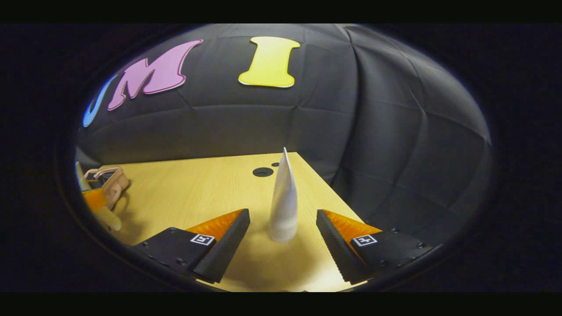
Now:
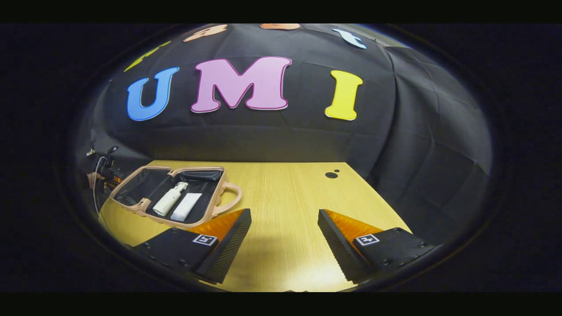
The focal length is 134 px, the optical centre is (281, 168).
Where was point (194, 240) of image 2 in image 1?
on the gripper
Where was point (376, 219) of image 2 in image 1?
hidden
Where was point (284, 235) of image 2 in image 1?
out of view
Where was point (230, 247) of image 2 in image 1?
on the gripper
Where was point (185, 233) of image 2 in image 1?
on the gripper
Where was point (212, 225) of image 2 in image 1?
on the gripper
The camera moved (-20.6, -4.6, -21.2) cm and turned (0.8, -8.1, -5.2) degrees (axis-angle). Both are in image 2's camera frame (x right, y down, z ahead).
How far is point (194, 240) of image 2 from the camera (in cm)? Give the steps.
Same point in image 1: it moves with the camera, so can't triangulate
Depth: about 6.0 cm
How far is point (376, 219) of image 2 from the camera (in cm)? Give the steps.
Same point in image 1: hidden, so can't triangulate
Depth: about 30.8 cm
